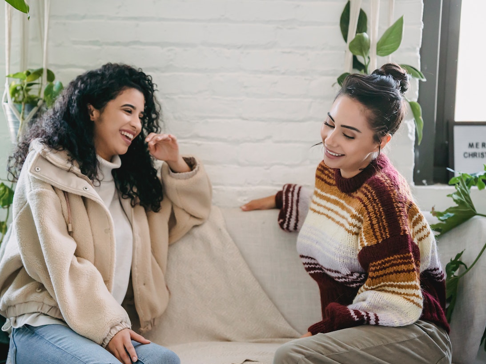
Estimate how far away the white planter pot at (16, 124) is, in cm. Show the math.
Opposite edges: (15, 103), (15, 143)
Real size ≈ 15.0 cm
Size in the image = 143 - 103 = 40 px
Focal length ≈ 460 px
Distance = focal length · real size / size in the image = 460 · 15.0 / 40 = 172.5 cm
